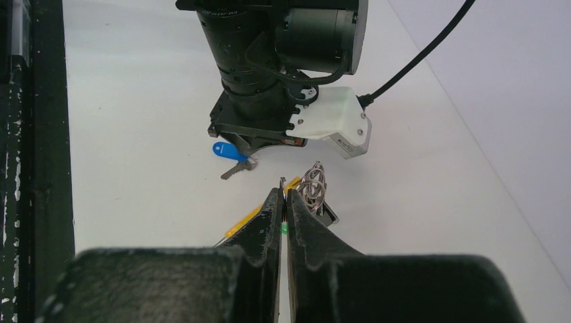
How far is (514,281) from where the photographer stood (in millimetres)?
463

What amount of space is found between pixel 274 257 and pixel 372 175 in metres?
0.41

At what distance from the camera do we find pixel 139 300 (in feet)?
0.10

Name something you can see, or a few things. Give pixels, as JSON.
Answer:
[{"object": "keyring", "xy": [314, 184]}]

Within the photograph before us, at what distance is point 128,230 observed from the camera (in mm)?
297

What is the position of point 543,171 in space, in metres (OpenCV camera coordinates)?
(0.458, 0.018, 0.513)

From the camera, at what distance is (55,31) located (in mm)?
376

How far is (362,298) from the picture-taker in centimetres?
3.0

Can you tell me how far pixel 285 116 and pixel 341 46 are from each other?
100 mm

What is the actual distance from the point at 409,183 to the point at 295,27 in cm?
37.4

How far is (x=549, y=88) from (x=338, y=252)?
619mm

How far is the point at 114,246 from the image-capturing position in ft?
0.94

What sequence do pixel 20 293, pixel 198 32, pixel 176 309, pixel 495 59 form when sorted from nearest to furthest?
1. pixel 176 309
2. pixel 20 293
3. pixel 198 32
4. pixel 495 59

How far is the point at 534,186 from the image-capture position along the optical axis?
1.733 ft

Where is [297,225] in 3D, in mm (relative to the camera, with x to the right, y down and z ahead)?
(3, 21, 95)

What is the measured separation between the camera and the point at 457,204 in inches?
19.63

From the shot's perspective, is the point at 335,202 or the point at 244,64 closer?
the point at 244,64

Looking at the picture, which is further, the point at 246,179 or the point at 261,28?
the point at 246,179
